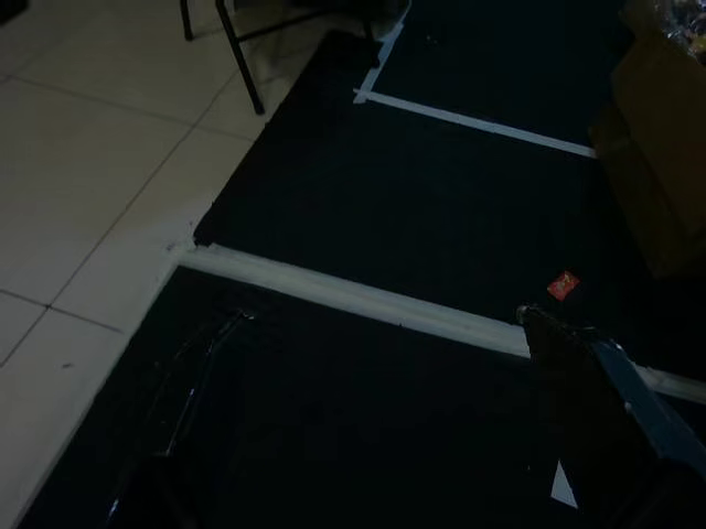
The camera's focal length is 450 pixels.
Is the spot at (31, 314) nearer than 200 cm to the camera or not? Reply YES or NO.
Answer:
YES.
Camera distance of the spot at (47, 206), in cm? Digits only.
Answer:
100.5
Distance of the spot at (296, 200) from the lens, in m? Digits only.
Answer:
1.049
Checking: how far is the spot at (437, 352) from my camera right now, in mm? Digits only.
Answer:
863
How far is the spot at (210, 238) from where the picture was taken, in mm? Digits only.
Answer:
975
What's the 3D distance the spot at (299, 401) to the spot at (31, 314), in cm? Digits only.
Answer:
54.7
